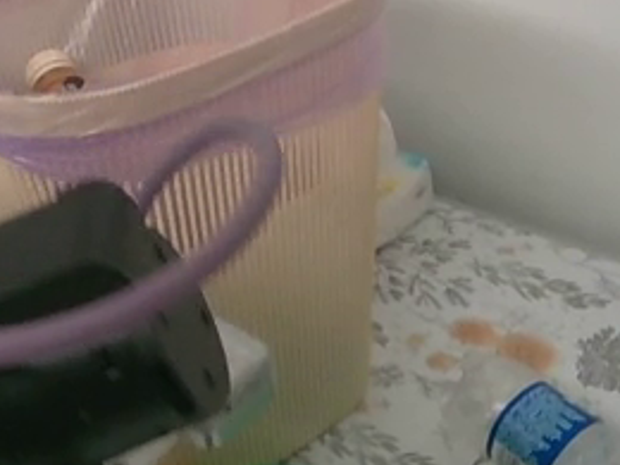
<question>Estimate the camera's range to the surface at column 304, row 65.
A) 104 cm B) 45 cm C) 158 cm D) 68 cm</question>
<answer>B</answer>
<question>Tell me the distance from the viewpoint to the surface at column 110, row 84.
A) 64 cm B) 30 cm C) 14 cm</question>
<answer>A</answer>
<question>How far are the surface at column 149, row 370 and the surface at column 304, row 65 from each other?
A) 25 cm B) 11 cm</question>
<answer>A</answer>
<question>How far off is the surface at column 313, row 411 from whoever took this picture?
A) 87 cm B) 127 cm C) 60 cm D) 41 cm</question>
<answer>C</answer>
